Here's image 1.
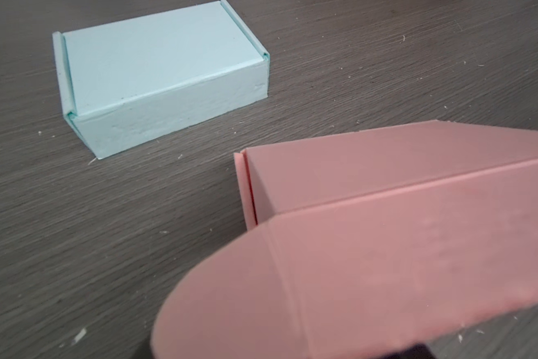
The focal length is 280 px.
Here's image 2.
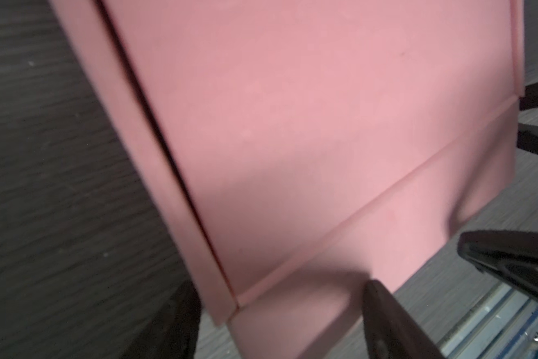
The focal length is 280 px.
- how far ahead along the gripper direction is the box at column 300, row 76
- approximately 0.008 meters
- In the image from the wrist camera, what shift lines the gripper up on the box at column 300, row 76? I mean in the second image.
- 0.007 meters right, 0.070 meters up
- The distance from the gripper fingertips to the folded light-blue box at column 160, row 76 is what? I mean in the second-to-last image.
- approximately 0.175 meters
